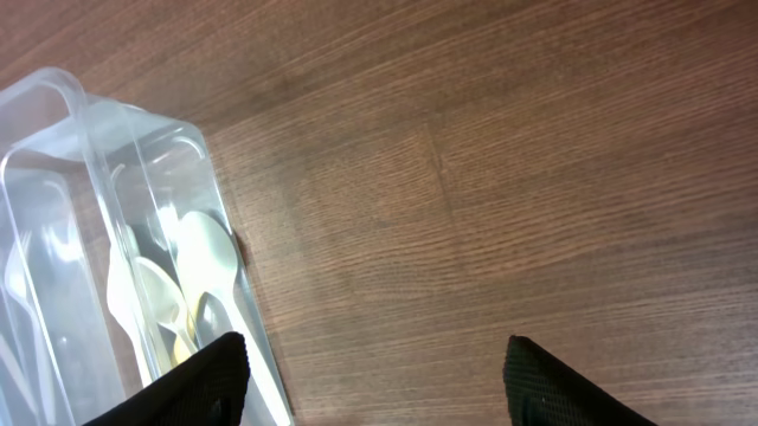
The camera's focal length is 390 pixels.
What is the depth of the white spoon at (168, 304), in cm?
29.4
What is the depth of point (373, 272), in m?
0.251
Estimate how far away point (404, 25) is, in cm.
23.3
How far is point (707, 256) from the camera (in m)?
0.196
